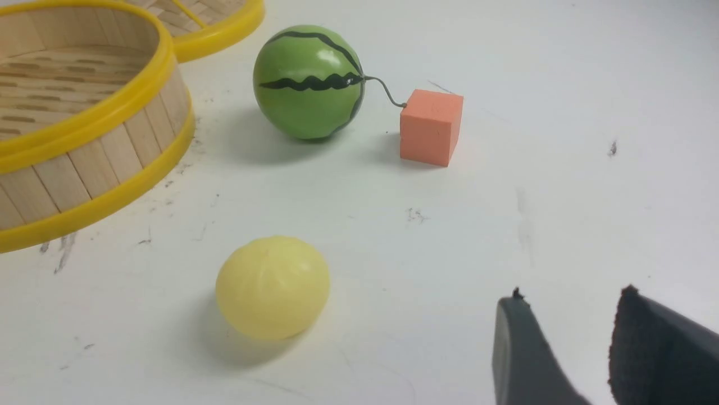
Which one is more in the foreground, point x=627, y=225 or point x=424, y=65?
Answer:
point x=627, y=225
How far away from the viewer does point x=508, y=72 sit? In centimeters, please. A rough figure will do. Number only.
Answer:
44
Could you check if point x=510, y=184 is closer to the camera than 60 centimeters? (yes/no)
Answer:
yes
